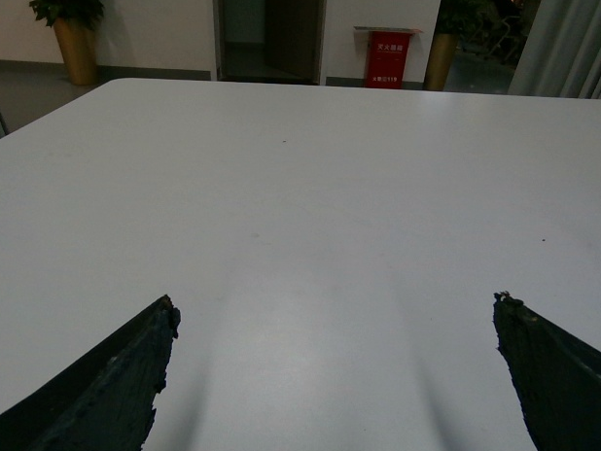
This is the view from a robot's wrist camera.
> Of the spot at x=434, y=146 and the spot at x=583, y=221, which sits deeper in the scene? Answer in a sentence.
For the spot at x=434, y=146 versus the spot at x=583, y=221, the deeper object is the spot at x=434, y=146.
> What's the as-the-crow-flies distance from the spot at x=289, y=202 to the spot at x=200, y=332? Answer in a sentence.
Measured in 3D, the distance from the spot at x=289, y=202 to the spot at x=200, y=332 is 14.3 cm.
> Find the real distance, not the image one, between the spot at x=183, y=228 and the spot at x=599, y=279. Answer in a sentence.
Going straight from the spot at x=183, y=228 to the spot at x=599, y=279 covers 27.6 cm.
